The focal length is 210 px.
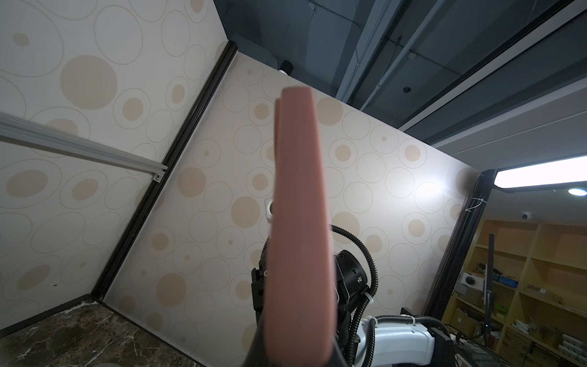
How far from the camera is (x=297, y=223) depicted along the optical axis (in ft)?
0.217

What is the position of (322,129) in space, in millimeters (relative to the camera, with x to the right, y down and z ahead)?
(117, -188, 759)

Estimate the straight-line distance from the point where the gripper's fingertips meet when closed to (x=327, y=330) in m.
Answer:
0.037

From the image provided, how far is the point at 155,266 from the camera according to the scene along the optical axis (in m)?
0.715

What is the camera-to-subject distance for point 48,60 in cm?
35.9

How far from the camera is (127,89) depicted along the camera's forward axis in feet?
1.669

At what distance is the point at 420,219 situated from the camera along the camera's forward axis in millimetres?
720

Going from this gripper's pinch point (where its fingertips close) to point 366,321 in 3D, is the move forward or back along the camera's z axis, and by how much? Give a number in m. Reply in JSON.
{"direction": "forward", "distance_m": 0.253}

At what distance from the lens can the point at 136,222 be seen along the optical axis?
708 millimetres

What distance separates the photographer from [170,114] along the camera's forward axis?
2.211ft

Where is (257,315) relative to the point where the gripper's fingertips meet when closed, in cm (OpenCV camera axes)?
(-3.8, 9.4, 14.8)

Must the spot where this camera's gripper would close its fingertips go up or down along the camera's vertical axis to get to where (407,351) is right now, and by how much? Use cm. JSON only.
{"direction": "down", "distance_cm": 21.4}

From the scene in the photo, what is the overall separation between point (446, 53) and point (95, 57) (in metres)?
3.295

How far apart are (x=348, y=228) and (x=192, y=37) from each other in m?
0.760

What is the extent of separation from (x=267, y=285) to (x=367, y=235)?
72.3 cm

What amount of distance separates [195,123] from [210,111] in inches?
2.86

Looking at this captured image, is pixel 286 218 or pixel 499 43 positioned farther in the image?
pixel 499 43

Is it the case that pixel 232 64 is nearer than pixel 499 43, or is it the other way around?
pixel 232 64

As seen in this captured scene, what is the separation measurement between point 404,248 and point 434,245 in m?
0.103

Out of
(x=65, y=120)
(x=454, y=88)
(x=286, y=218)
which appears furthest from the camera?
(x=454, y=88)

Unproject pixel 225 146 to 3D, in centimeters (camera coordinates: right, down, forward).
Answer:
(-24.3, -12.9, 76.1)

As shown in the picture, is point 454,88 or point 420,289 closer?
point 420,289

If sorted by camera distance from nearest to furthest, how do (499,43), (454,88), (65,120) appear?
(65,120) < (454,88) < (499,43)

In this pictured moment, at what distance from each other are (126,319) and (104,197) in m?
0.356

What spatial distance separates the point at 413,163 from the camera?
2.432ft

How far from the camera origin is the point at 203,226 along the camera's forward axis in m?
0.729

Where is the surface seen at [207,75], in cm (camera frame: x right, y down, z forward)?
(-31.0, -37.5, 76.1)
